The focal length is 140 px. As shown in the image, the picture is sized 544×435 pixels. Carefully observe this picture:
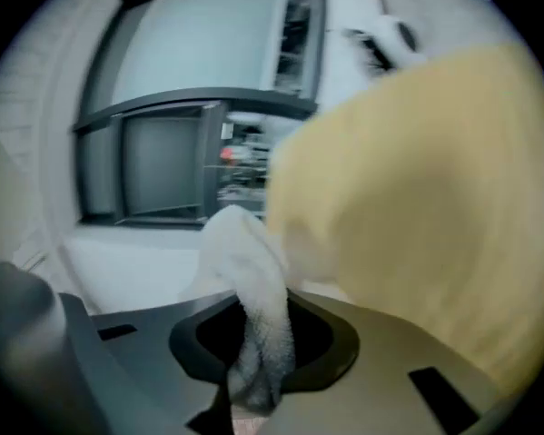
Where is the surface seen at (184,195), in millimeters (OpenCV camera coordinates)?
(-764, -196, 1075)

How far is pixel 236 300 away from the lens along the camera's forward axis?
7.5 centimetres

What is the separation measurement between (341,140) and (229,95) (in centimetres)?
90.9

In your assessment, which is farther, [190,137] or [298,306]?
[190,137]

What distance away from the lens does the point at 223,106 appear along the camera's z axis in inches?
28.02

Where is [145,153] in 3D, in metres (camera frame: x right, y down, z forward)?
(-1.036, -0.545, 0.828)

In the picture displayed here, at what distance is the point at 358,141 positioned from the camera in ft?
0.360

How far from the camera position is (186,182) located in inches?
40.87

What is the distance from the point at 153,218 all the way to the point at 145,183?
0.337m

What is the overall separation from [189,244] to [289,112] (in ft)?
3.700

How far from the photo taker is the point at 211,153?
0.818 meters

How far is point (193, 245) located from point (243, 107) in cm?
99.4

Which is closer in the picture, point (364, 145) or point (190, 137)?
point (364, 145)

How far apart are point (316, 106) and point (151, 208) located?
1.555 m

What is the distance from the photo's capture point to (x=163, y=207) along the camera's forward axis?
1.043 meters

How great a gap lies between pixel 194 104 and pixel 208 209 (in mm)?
727

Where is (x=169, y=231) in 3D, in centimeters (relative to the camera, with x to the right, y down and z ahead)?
(-76.7, 9.9, 87.7)

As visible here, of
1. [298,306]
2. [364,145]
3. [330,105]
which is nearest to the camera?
[298,306]

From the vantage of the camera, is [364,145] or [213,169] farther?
[213,169]

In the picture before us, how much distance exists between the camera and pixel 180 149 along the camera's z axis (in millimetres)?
926

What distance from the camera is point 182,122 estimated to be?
850 mm

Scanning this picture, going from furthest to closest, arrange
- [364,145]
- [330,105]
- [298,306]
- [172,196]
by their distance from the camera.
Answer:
[172,196]
[330,105]
[364,145]
[298,306]

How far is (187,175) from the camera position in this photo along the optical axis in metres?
1.023
